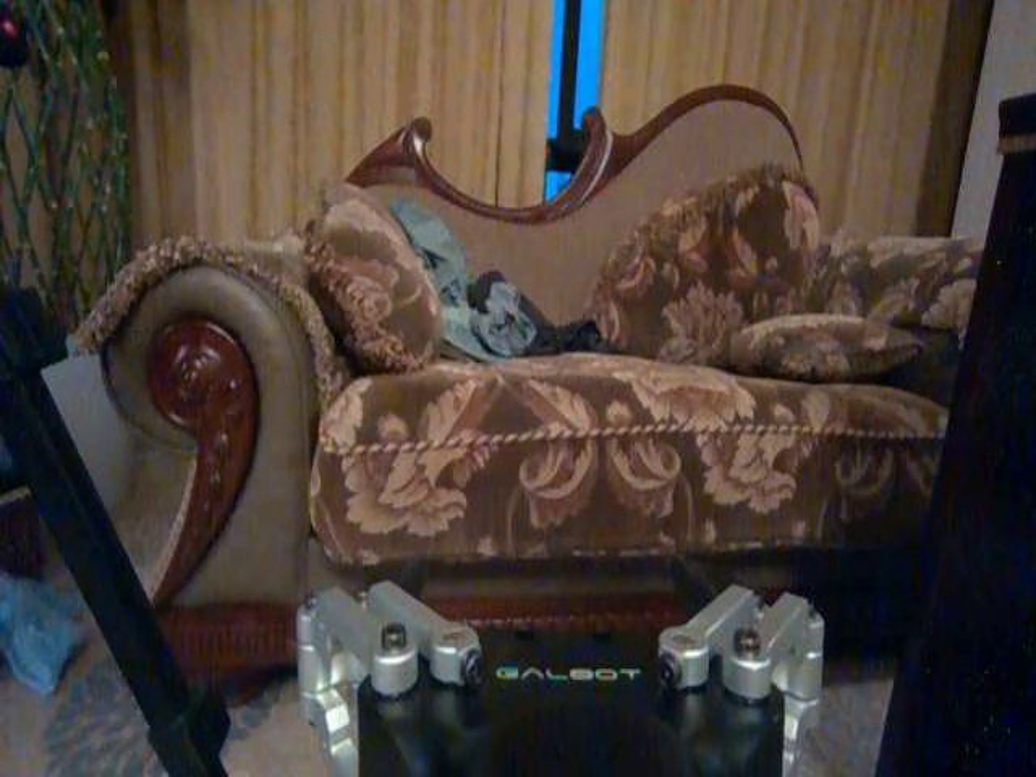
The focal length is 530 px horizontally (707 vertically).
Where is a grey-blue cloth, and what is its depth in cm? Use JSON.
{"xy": [491, 335], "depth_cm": 135.1}
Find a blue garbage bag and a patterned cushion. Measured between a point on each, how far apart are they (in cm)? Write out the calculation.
Blue garbage bag: pixel (41, 632), depth: about 95.3 cm
Patterned cushion: pixel (721, 259), depth: about 156.3 cm
Offset in the image plane: about 159.7 cm
Depth offset = 156.3 - 95.3 = 61.0 cm
Total distance = sqrt(offset in the image plane^2 + depth offset^2) = sqrt(159.7^2 + 61.0^2) = 171.0 cm
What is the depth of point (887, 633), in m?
1.14
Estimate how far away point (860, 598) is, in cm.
110.2
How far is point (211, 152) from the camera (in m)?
2.03
